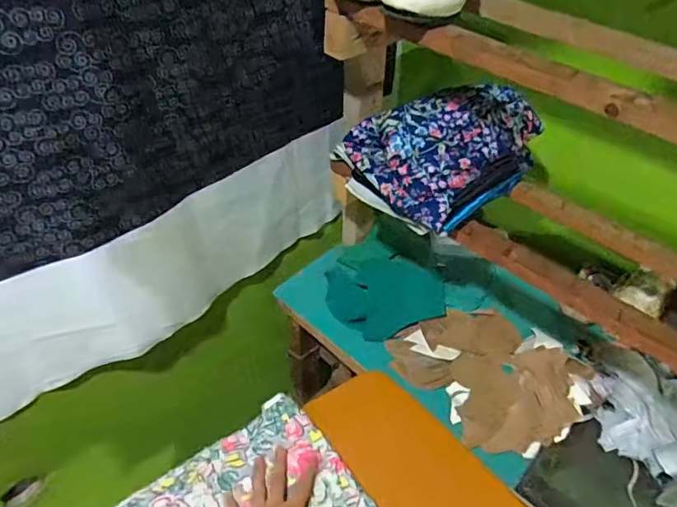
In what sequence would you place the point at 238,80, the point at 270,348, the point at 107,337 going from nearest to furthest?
the point at 238,80 < the point at 107,337 < the point at 270,348

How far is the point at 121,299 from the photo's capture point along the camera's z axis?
76.7cm

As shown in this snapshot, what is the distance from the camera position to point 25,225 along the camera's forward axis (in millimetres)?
588

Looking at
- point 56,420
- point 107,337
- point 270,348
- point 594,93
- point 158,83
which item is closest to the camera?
point 594,93

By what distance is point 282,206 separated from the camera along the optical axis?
3.040 feet

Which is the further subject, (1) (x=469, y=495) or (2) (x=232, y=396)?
(2) (x=232, y=396)

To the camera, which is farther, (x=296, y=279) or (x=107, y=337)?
(x=296, y=279)

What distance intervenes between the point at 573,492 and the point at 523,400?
0.443 ft

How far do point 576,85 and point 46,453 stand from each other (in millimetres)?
1000

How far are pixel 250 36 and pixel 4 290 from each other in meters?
0.469

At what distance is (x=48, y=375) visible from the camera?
0.770 meters

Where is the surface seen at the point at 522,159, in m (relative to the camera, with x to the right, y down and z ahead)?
(0.271, -0.139, 0.734)

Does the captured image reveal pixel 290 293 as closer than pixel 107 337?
No

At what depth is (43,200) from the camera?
584mm

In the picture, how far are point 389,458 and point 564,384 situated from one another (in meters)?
0.294

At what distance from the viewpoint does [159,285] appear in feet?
2.618

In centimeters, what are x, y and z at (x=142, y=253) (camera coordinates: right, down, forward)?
(-29.5, -0.1, 75.0)

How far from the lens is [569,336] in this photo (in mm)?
886

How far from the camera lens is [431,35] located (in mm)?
565

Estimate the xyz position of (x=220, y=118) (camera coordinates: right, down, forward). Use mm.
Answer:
(-170, -195, 718)

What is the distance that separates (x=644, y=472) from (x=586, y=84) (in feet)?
1.767

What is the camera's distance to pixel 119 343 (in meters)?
0.812

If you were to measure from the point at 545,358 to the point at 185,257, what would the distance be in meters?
0.601
